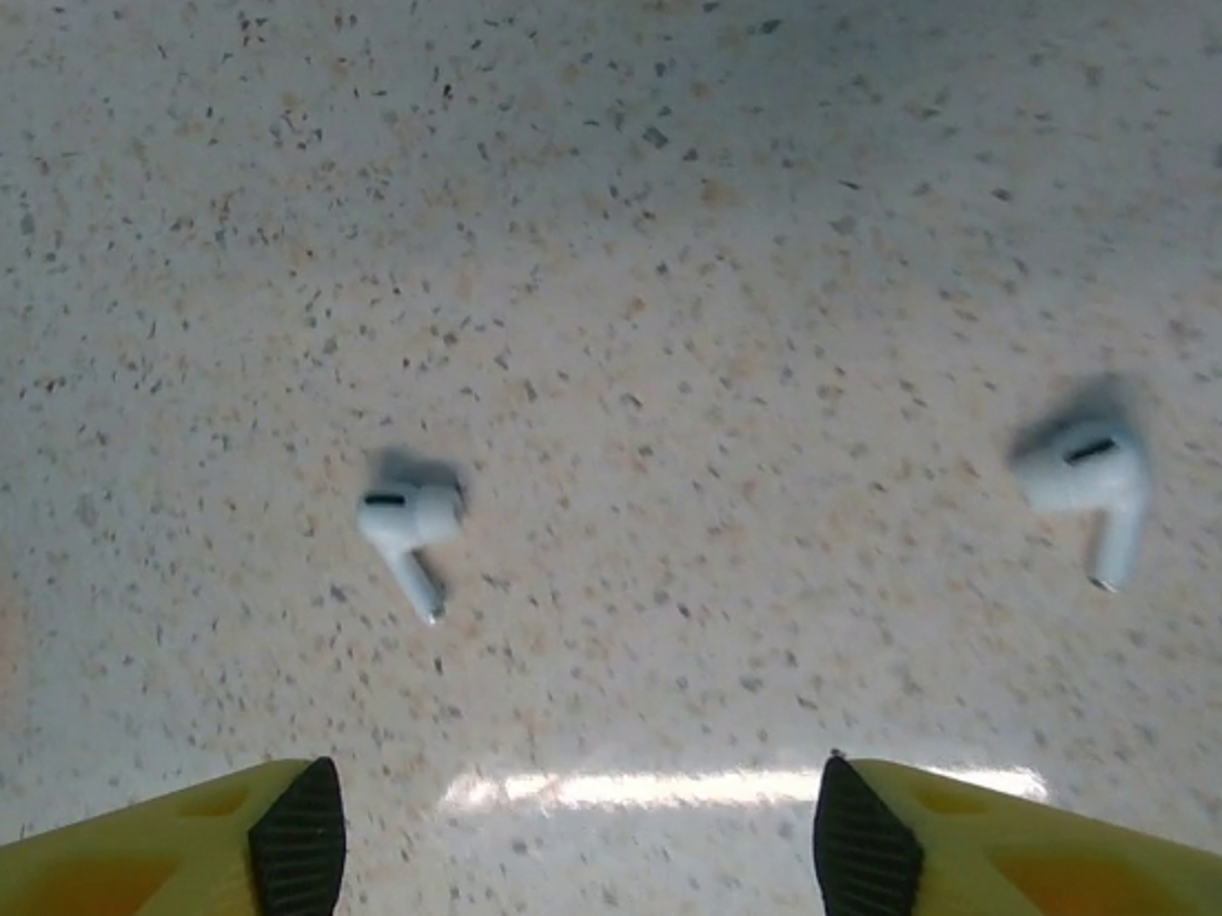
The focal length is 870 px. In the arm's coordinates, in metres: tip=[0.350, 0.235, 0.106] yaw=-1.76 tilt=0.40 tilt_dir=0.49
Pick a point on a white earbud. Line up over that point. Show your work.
White earbud: at (1090, 466)
Spot straight below the gripper: (688, 577)
Error right in the picture ~ 0.070 m
Error up in the picture ~ 0.028 m
Picture right, in the arm's axes = (cos(yaw), sin(yaw)) = (cos(-1.76), sin(-1.76)) = (-0.188, -0.982)
Picture up, in the arm's axes = (-sin(yaw), cos(yaw)) = (0.982, -0.188)
Move = error right * picture right + error up * picture up = 0.070 * (-0.188, -0.982) + 0.028 * (0.982, -0.188) = (0.014, -0.074) m
New position = tip + move = (0.350, 0.235) + (0.014, -0.074) = (0.364, 0.161) m
Distance to move = sqrt(0.014**2 + (-0.074)**2) = 0.075 m
Lined up to begin with (within 0.02 m)? 0.075 >= 0.02, so no
